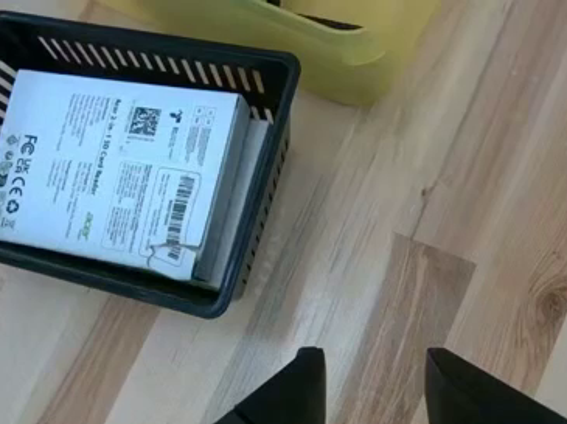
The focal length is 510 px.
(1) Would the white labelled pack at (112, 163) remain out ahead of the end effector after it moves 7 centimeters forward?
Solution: Yes.
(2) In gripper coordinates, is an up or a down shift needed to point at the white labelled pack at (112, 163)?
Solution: Up.
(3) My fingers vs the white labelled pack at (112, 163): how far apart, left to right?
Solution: 10.9 centimeters left.
